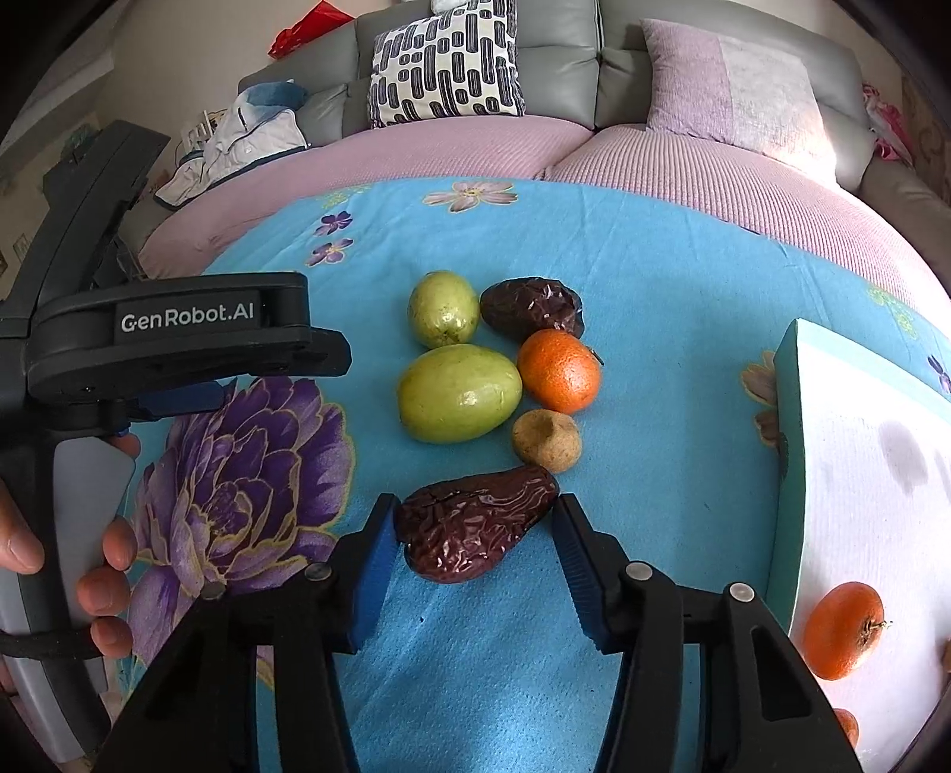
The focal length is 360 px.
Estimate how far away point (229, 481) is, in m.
0.15
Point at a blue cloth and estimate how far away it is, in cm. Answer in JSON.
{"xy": [483, 675], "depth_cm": 9.4}
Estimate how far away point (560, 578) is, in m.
0.11
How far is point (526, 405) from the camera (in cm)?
15.4
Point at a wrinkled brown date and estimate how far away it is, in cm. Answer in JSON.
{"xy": [457, 530], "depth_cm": 10.3}
